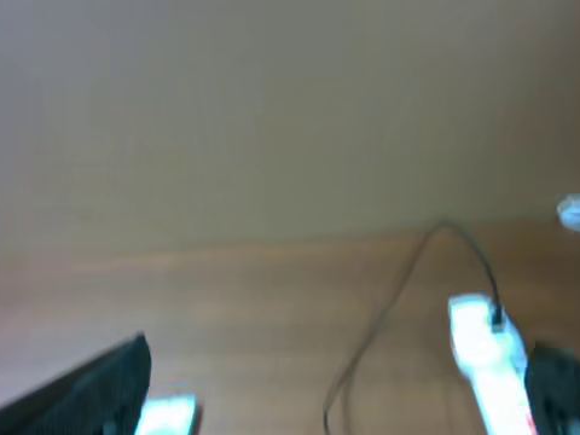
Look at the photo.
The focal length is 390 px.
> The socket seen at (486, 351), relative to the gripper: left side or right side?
right
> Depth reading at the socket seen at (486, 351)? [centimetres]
40.1
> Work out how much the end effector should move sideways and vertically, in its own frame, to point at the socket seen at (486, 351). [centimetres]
right 15.1 and down 22.1
